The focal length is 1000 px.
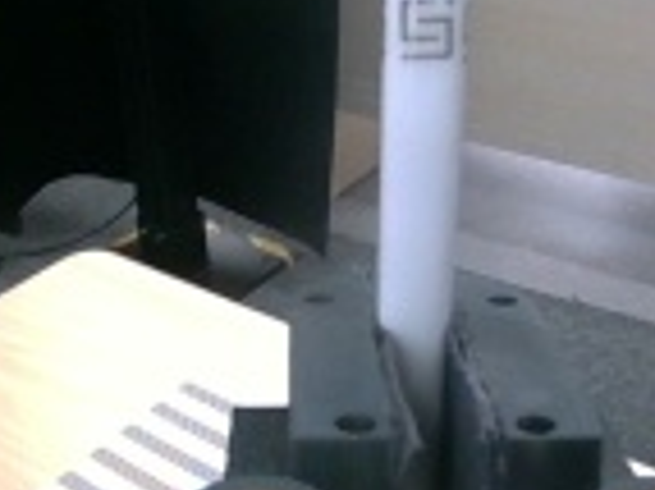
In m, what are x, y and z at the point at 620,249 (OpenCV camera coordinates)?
(0.560, 0.011, 1.912)

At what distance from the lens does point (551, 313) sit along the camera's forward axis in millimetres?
1740

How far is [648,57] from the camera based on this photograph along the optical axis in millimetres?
1524

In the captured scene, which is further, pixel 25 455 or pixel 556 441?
pixel 25 455

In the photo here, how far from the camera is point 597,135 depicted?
1.64 metres

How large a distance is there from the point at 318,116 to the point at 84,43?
0.49 m

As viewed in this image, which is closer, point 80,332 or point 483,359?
point 483,359

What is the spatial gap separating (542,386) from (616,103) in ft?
5.22

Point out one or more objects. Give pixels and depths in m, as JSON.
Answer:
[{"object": "white chopstick", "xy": [432, 43], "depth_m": 0.088}]

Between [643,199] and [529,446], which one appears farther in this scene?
[643,199]

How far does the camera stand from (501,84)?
5.586ft

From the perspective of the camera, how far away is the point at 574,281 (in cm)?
182.5

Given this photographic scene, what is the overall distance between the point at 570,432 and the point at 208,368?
1.696 feet

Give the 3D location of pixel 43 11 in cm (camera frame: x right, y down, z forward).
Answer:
(-46.9, -38.4, 165.3)

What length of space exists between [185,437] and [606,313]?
1327 mm

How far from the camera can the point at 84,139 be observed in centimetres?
182.0

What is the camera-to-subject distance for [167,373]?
582mm

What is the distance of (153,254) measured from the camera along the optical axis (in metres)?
1.85
